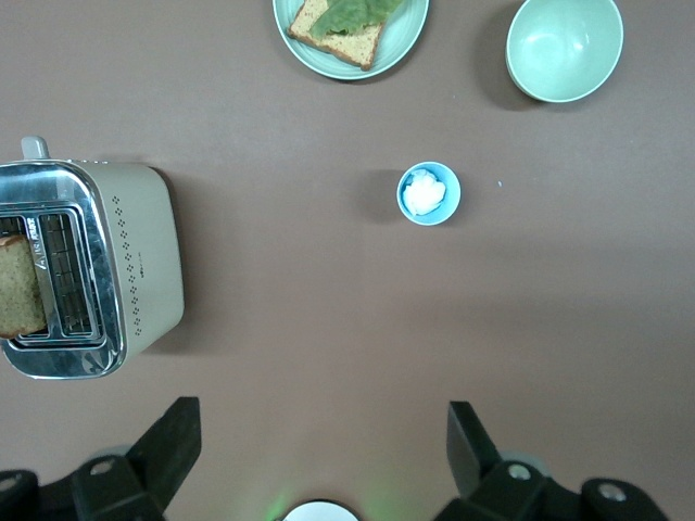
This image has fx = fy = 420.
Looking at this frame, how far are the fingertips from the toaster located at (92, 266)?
About 403 mm from the toaster located at (92, 266).
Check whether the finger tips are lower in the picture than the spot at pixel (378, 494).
No.
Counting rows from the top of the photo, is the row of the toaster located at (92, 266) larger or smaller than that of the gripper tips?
The row number is smaller for the toaster located at (92, 266).
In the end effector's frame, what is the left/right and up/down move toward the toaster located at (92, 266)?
Shift 272 mm left and 35 mm up.
